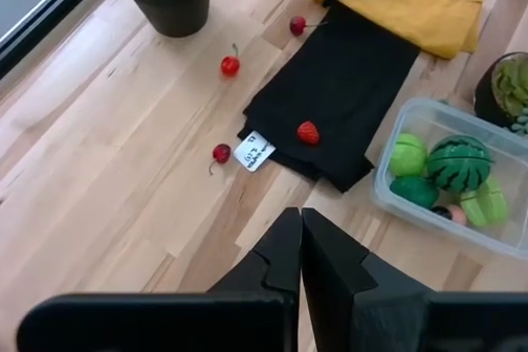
> What would the coordinates of the small cherry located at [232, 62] be in the camera's reference frame (x right, y down, z forward), in centimetres?
[-5.4, -13.3, 43.3]
> Roughly where is the red berry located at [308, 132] relative to the camera, in centimetres? Use x right, y down, z forward for the axes and give x, y, z.
[4.0, -4.1, 40.7]
> Give the 3D coordinates of the striped melon ball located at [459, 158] relative to the camera origin, in centimetres, with the axis convention x right, y down, z forward.
[18.7, -0.8, 34.2]
> Roughly where is the small white tag relative to the camera, in centimetres? Use x right, y down, z forward for the axes and give x, y, z.
[-2.6, -1.7, 41.4]
